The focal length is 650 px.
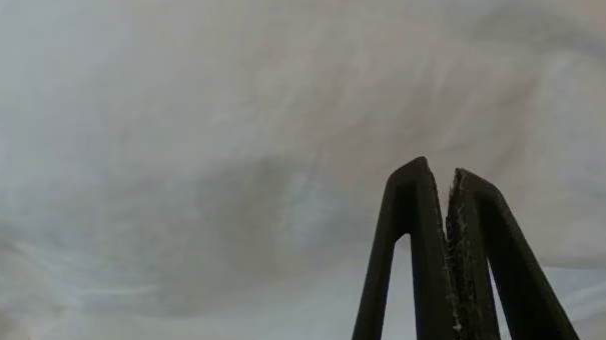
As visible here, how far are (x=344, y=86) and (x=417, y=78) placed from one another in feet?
0.088

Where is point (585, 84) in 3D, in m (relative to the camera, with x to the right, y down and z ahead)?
(0.103, -0.032, 0.229)

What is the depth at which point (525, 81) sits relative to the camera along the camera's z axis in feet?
0.772

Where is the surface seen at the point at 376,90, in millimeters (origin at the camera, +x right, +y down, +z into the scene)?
(27, -29, 240)

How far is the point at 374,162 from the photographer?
0.245m

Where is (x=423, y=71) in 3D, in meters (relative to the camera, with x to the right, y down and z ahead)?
(0.044, -0.036, 0.237)

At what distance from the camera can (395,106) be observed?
0.240 meters

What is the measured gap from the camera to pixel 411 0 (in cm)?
23.6

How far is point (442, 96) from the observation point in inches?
9.37

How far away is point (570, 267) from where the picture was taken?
260 millimetres

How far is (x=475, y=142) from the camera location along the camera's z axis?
243 mm

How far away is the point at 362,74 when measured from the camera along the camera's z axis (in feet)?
0.788

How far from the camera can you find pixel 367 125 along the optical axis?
24.2cm

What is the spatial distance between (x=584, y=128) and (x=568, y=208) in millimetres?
34

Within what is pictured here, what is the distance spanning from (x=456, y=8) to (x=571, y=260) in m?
0.113
